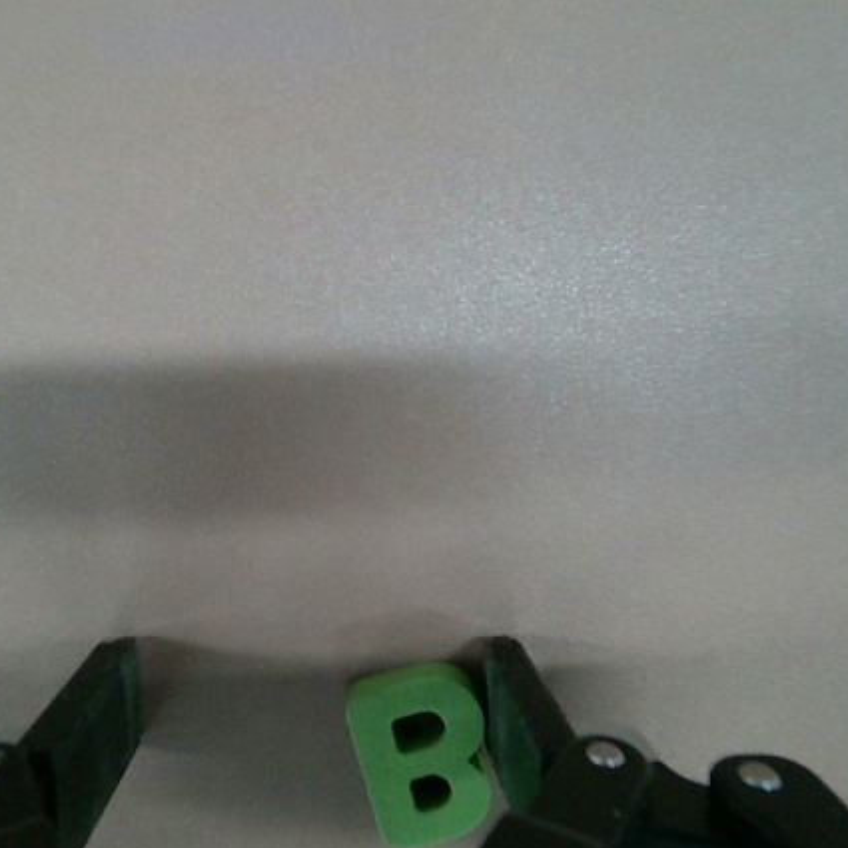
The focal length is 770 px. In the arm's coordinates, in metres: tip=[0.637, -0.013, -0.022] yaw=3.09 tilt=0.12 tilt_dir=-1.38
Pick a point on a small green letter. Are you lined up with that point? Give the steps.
Small green letter: pixel (414, 719)
Going straight down, the gripper lands at: (312, 665)
Offset right in the picture ≈ 0.021 m
Offset up in the picture ≈ -0.003 m
Picture right, in the arm's axes = (cos(yaw), sin(yaw)) = (cos(3.09), sin(3.09)) = (-0.999, 0.052)
Picture up, in the arm's axes = (-sin(yaw), cos(yaw)) = (-0.052, -0.999)
Move = offset right × picture right + offset up × picture up = 0.021 × (-0.999, 0.052) + (-0.003) × (-0.052, -0.999) = (-0.021, 0.004) m
Target = tip + move = (0.637, -0.013) + (-0.021, 0.004) = (0.616, -0.009) m
Length of the move = √((-0.021)² + 0.004²) = 0.021 m
Lined up (within 0.02 m)? 0.021 ≥ 0.02, so no
